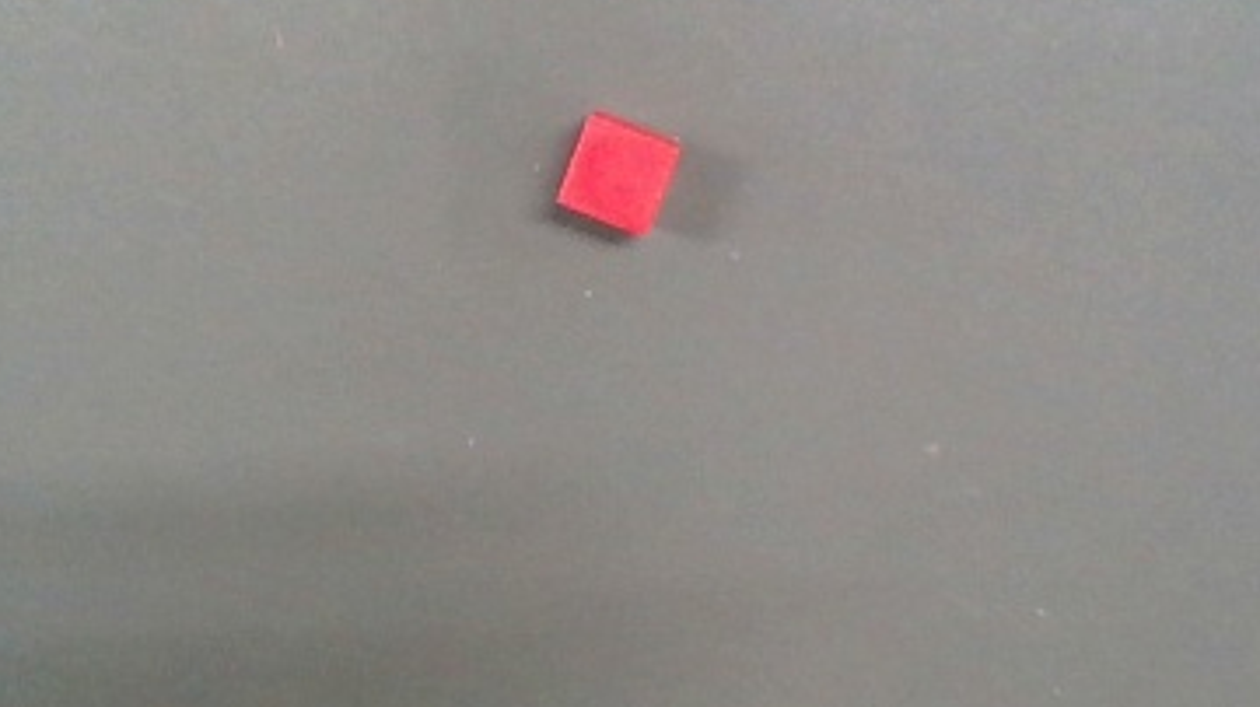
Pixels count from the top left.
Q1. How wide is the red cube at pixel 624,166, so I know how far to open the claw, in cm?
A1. roughly 3.8 cm

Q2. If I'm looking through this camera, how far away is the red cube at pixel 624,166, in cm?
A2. roughly 52.2 cm

